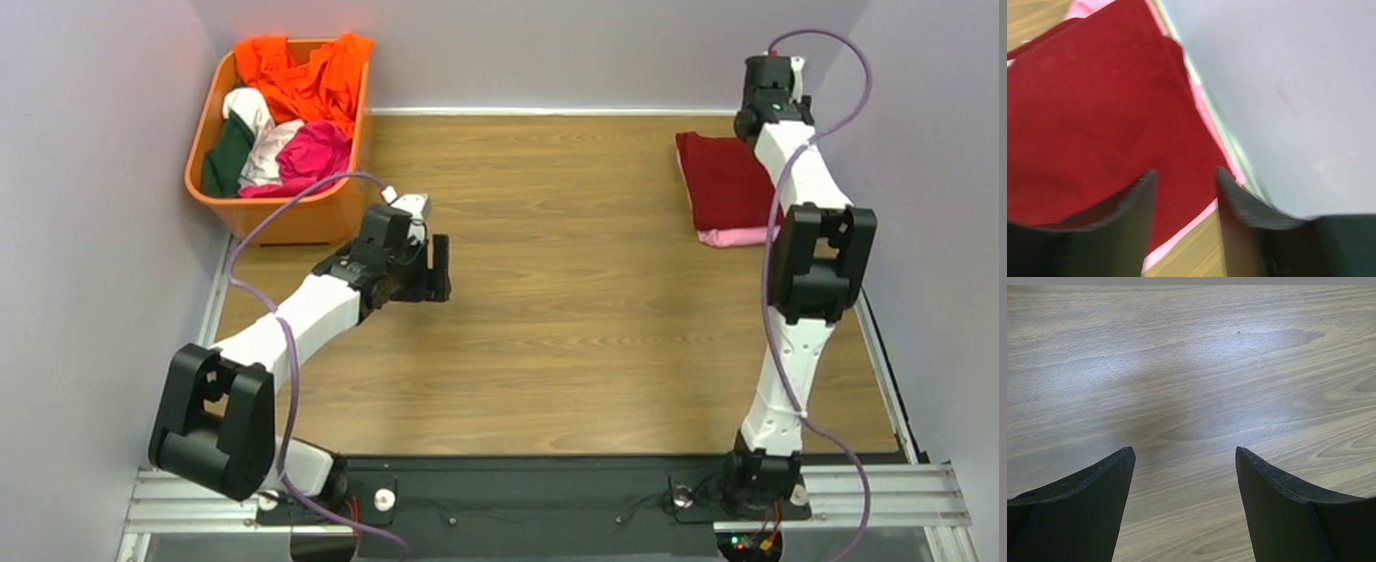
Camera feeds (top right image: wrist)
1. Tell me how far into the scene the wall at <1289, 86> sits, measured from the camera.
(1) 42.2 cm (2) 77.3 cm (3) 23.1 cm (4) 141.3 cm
3
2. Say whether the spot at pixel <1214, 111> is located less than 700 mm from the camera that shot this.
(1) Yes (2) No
1
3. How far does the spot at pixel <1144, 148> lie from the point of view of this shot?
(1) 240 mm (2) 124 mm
1
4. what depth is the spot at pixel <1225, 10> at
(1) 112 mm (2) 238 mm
2
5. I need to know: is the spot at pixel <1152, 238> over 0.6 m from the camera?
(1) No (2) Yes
1
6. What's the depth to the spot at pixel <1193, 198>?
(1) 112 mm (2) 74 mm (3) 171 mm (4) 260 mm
4
